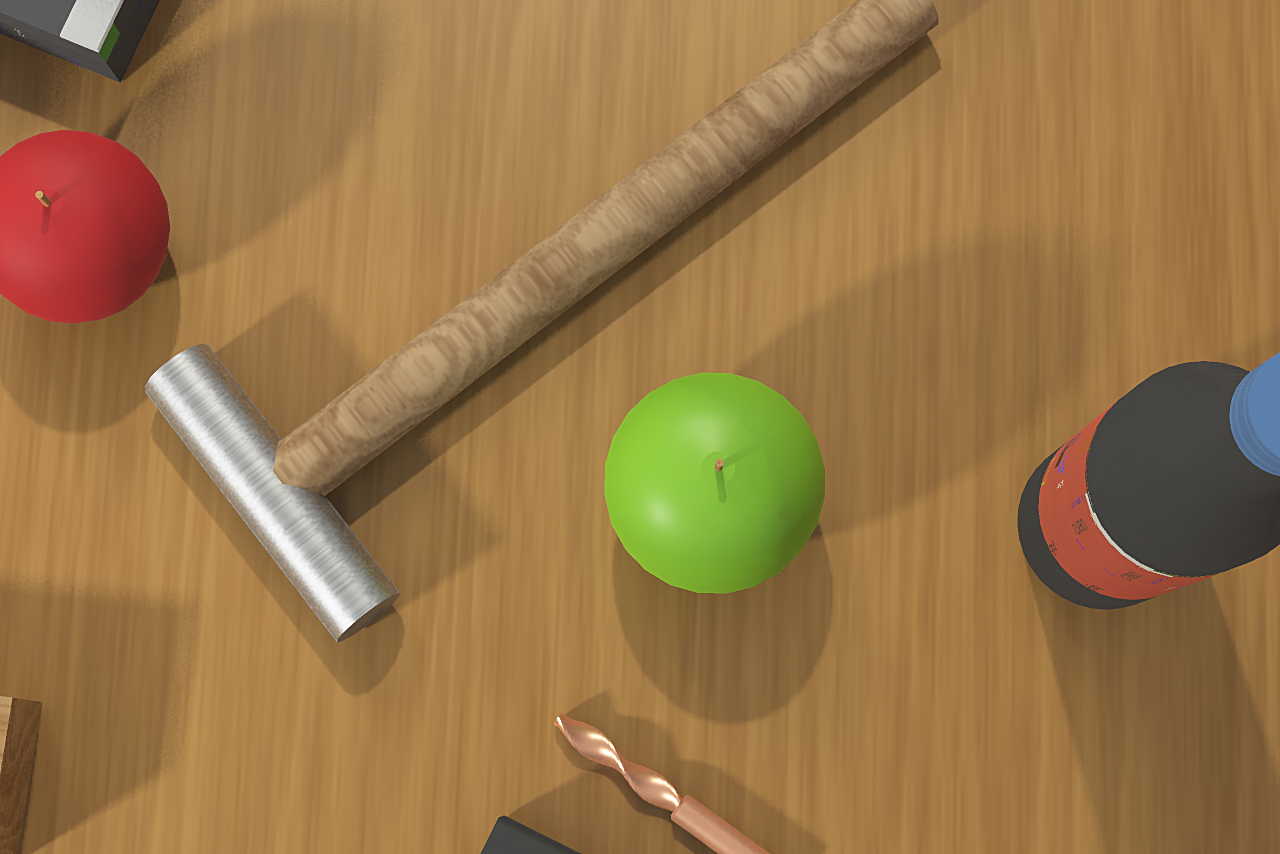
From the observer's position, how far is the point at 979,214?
0.764 m

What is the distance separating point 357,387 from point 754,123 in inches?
6.50

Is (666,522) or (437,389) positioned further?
(437,389)

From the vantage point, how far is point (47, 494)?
0.746m

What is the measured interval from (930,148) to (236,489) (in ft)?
0.897

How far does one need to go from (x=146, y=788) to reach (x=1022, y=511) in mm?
315

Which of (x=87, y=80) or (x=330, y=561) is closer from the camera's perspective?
(x=330, y=561)

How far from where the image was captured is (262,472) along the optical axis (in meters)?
0.721

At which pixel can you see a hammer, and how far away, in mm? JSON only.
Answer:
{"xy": [495, 320], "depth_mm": 731}

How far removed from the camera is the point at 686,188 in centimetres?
74.1

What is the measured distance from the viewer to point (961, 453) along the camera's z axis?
29.51 inches

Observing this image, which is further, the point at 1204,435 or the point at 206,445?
the point at 206,445

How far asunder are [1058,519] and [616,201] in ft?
0.615

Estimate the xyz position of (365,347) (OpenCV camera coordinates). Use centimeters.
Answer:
(-9.7, -2.8, 75.5)

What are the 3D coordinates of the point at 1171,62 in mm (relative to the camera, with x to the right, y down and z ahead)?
(193, -132, 774)

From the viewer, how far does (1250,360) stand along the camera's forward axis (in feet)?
2.479

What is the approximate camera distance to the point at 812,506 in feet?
2.283

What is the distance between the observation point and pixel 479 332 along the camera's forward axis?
0.730m
